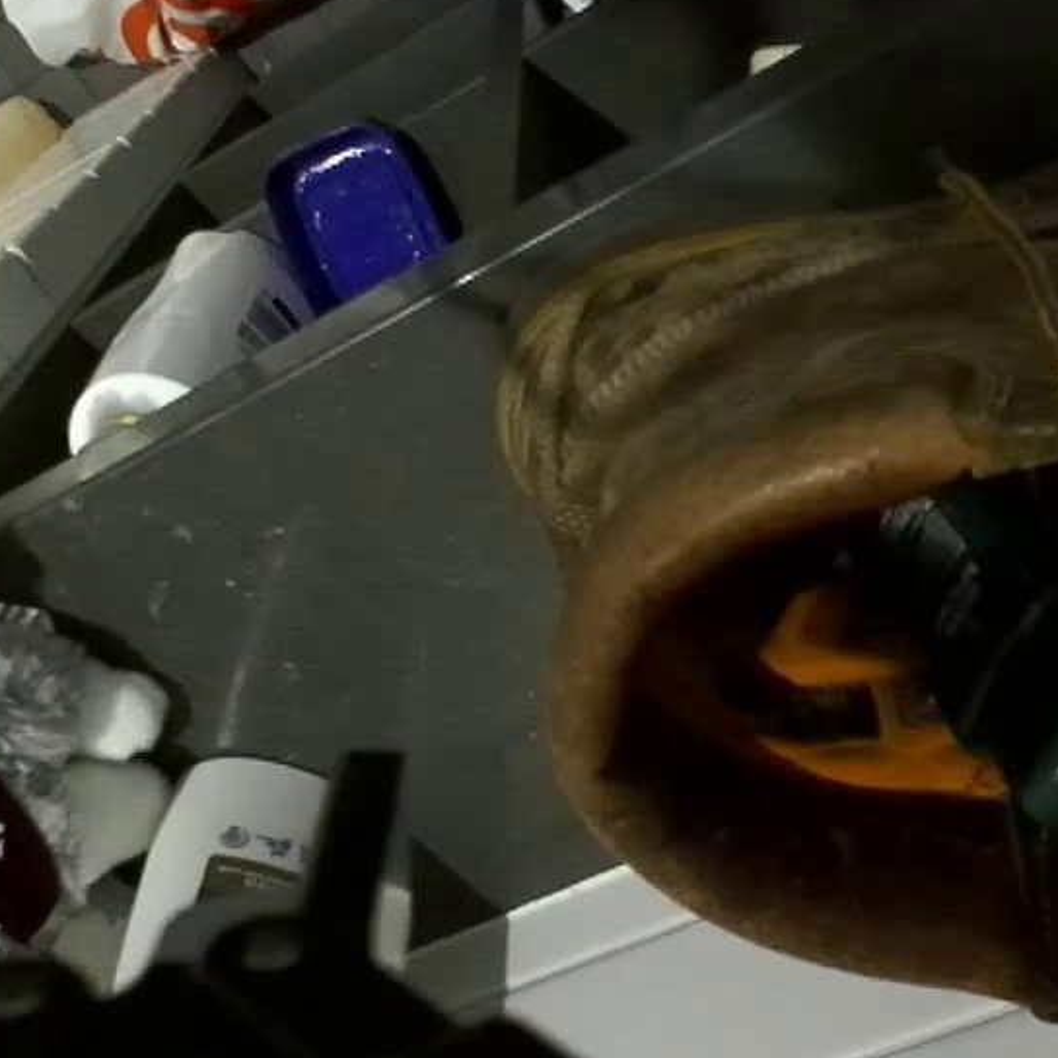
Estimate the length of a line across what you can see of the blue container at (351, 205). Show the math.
Physical span ≈ 6.9 cm
Edges: (282, 245), (418, 177)
Span in the image = sqrt((418 - 282)^2 + (245 - 177)^2) = 152 px
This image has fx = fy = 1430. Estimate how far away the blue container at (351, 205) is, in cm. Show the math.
Depth = focal length * physical span / span in the image = 1430 * 6.9 / 152 = 64.9 cm
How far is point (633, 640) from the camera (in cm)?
23.1
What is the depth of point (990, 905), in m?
0.27
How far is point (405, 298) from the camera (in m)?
0.39
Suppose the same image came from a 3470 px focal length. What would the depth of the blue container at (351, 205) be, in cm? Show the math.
Depth = focal length * physical span / span in the image = 3470 * 6.9 / 152 = 157.5 cm
